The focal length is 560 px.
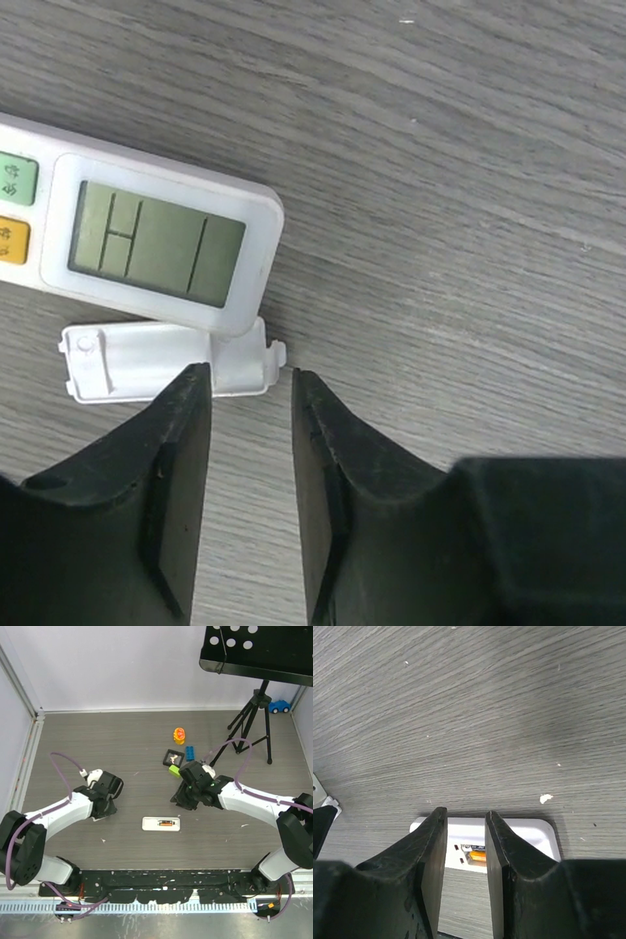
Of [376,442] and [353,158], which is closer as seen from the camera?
[376,442]

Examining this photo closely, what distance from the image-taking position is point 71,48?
4.92 inches

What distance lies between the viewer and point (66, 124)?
13.1 centimetres

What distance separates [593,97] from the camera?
0.142 metres

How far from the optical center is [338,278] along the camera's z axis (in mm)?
152

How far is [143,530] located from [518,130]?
12.7 cm

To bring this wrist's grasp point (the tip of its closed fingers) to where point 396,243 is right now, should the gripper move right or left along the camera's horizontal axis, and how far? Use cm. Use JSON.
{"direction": "right", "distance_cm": 3.9}

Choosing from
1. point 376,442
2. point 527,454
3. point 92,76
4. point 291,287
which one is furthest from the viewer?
point 527,454

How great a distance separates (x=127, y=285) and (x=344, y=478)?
2.91 inches

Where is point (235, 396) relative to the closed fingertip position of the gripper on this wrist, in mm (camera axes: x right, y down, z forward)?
(-4, 5, 11)

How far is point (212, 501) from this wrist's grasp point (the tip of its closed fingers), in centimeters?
5.0

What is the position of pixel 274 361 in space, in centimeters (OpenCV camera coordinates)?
(-1.1, 1.4, 15.8)

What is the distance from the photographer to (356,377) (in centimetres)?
16.3

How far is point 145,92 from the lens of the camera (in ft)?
0.428

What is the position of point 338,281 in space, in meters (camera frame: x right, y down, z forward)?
(0.006, -0.009, 0.152)

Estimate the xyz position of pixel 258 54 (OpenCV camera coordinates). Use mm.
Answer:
(-13, -60, 130)

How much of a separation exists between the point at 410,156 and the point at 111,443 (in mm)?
98

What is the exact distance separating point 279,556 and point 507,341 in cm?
9.9

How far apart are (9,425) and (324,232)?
0.108 meters

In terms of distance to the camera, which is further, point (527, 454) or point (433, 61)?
point (527, 454)

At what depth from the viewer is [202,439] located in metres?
0.131

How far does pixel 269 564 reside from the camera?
186mm

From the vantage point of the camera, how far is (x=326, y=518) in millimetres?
76

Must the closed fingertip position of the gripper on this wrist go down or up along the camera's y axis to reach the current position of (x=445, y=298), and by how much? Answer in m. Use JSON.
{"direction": "up", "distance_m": 0.023}

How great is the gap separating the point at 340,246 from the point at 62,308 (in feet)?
0.252

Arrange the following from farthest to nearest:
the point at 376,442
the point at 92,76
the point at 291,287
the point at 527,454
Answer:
the point at 527,454, the point at 291,287, the point at 92,76, the point at 376,442

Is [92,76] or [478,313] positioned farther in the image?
[478,313]
